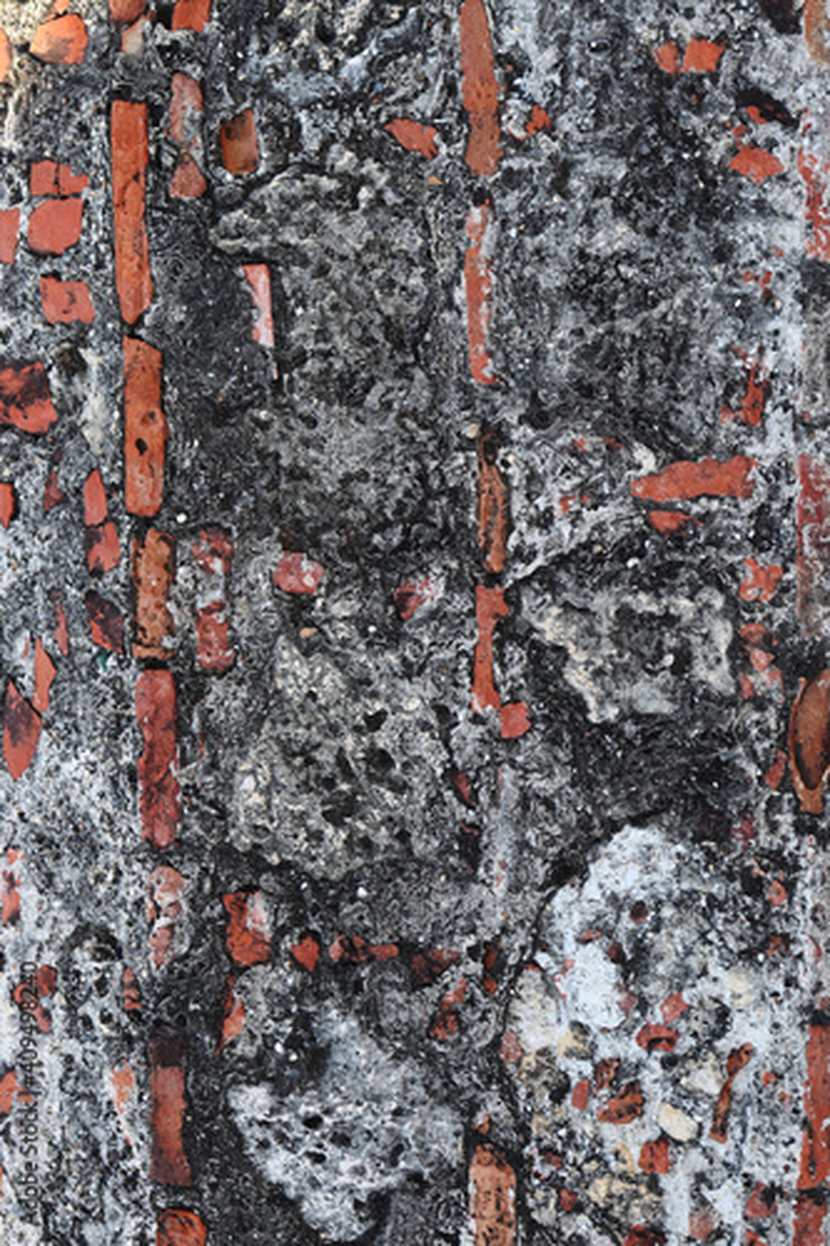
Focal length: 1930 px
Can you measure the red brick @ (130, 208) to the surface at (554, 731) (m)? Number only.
0.70
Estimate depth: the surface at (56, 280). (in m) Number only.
2.05
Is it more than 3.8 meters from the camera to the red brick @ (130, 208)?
no
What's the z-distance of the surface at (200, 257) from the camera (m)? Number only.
2.01
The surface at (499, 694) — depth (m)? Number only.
2.00
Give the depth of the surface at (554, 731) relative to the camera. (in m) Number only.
1.99
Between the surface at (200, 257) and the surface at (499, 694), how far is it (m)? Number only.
0.55
